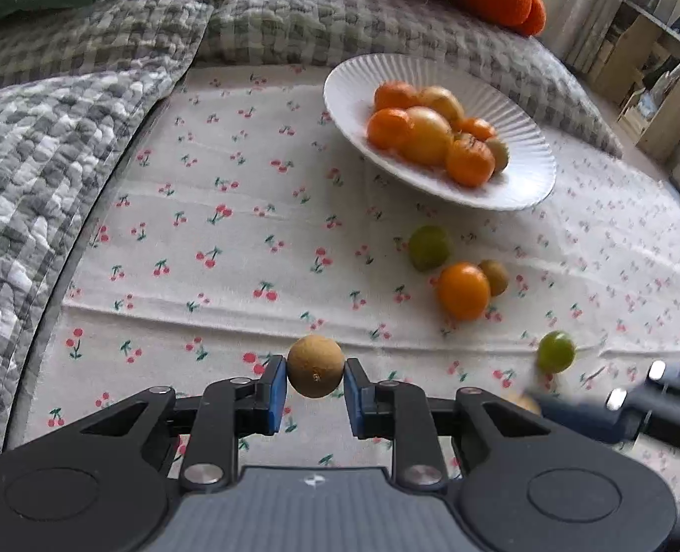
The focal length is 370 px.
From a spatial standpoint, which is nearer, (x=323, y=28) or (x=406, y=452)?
(x=406, y=452)

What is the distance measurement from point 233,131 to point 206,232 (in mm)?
110

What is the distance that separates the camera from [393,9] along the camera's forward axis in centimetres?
35.8

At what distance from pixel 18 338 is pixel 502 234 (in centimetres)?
34.2

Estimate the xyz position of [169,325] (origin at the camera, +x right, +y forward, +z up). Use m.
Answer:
(-0.095, 0.191, -0.028)

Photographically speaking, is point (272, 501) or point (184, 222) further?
point (184, 222)

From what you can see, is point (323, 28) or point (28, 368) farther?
point (323, 28)

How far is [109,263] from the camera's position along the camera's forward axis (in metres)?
0.203

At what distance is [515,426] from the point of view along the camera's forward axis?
3.07 inches

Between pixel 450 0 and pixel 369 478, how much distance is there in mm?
605

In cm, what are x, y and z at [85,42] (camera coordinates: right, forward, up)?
(-25.9, 26.0, 24.7)

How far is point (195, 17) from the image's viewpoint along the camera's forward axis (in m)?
0.289

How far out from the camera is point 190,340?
19.0 centimetres

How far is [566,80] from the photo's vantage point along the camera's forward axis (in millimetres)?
393

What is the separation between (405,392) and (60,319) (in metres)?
0.200

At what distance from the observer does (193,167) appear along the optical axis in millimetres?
256

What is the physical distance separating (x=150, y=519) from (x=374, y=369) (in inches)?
6.53

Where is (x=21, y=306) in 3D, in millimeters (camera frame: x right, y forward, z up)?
(-178, 151, -17)

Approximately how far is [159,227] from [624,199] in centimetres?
52.7

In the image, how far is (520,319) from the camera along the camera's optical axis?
0.239m

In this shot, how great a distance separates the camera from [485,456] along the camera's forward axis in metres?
0.068

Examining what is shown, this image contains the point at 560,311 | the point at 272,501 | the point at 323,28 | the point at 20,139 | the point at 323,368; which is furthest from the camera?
the point at 323,28

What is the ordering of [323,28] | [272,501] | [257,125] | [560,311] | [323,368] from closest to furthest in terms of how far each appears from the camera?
[272,501], [323,368], [560,311], [257,125], [323,28]
